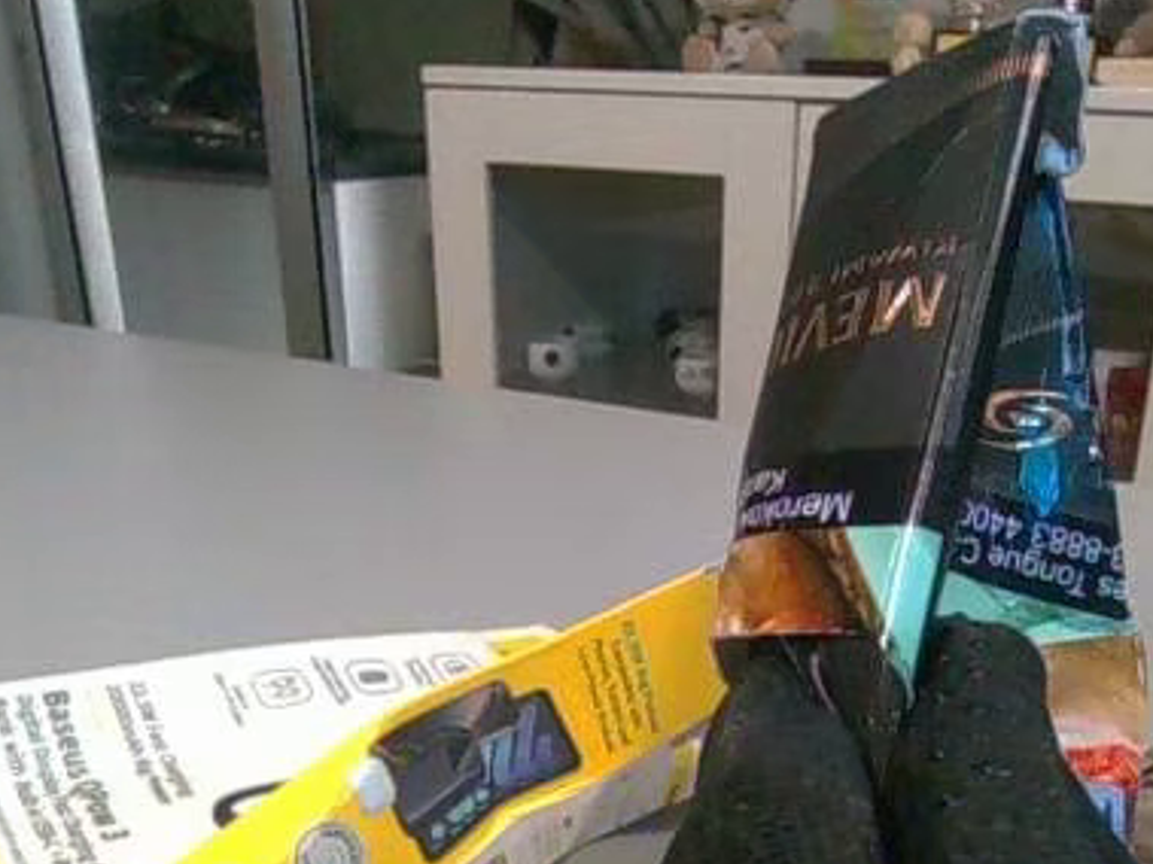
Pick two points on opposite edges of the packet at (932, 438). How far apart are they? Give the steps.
Actual size ≈ 3.4 cm
Edge pixels: (745, 456), (1097, 424)
Apparent size = √((1097 − 745)² + (456 − 424)²) = 353 px
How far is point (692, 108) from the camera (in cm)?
105.1
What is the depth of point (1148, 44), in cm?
118.3
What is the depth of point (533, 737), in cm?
26.5
